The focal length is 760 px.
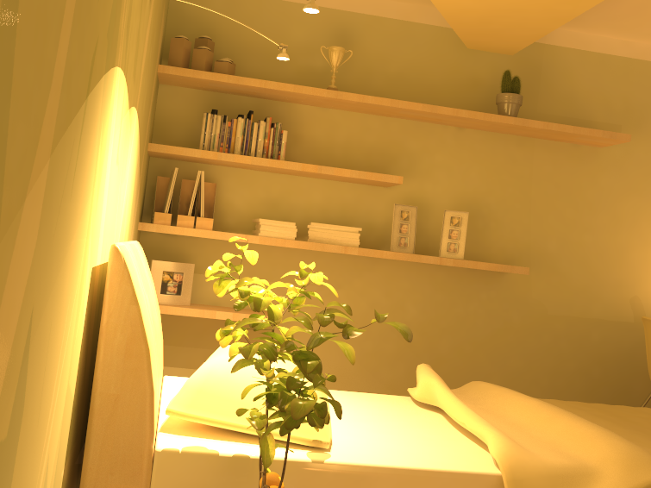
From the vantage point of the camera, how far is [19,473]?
4.05ft

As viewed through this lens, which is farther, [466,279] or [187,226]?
[466,279]

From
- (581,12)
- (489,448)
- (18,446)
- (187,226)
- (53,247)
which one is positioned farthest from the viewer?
(187,226)

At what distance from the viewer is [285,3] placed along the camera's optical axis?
13.8 ft

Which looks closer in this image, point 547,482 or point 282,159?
point 547,482

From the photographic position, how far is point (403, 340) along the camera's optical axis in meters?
4.36

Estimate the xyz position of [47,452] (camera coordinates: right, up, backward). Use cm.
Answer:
(-56, -42, -154)

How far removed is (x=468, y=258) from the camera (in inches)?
174

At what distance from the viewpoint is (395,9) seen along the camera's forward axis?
14.2 feet

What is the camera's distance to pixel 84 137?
1.48 metres

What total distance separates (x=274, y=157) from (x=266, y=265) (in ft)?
2.04

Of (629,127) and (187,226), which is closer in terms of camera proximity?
(187,226)

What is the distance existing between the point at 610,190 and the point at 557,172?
35 cm

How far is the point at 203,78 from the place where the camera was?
3835 mm

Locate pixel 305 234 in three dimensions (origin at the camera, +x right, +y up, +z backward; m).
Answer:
(-0.11, 0.06, -4.25)

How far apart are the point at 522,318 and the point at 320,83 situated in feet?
5.86

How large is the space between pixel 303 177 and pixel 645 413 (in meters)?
2.06

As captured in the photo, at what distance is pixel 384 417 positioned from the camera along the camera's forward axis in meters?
2.69

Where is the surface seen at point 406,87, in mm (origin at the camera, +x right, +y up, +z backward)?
(462, 894, -4346)

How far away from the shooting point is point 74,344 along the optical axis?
1757 mm

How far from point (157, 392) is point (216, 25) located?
254 centimetres

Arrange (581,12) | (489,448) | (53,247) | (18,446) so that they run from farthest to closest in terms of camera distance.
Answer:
(581,12), (489,448), (53,247), (18,446)

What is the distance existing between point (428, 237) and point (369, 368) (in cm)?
81
